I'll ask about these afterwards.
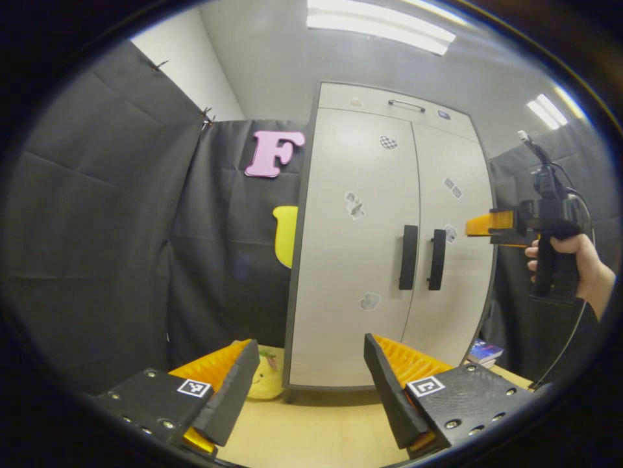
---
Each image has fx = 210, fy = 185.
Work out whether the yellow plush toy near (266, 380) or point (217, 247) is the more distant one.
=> Point (217, 247)
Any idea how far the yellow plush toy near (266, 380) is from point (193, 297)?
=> 0.577 meters
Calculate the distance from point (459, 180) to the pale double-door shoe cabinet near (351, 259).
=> 0.388 meters
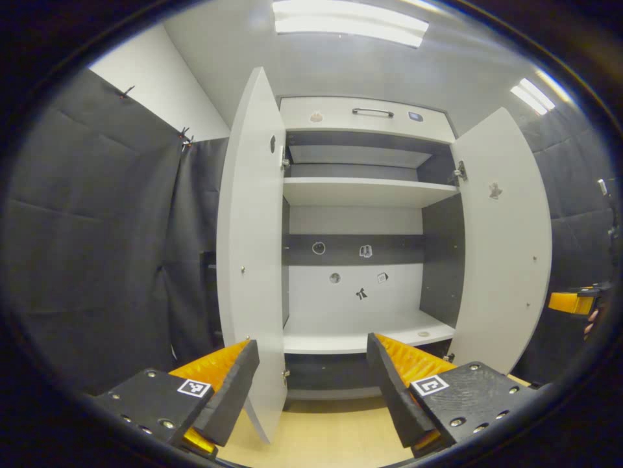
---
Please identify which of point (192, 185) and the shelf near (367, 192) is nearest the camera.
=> The shelf near (367, 192)
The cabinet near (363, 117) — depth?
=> 0.479 meters
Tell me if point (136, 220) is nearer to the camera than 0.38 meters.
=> No
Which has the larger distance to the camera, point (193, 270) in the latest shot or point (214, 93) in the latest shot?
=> Point (214, 93) in the latest shot
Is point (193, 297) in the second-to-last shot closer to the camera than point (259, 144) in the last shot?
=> No
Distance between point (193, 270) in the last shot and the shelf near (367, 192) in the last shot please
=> 0.842 meters
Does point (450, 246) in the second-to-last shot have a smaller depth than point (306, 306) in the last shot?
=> Yes
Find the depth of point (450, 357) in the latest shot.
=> 0.402 meters
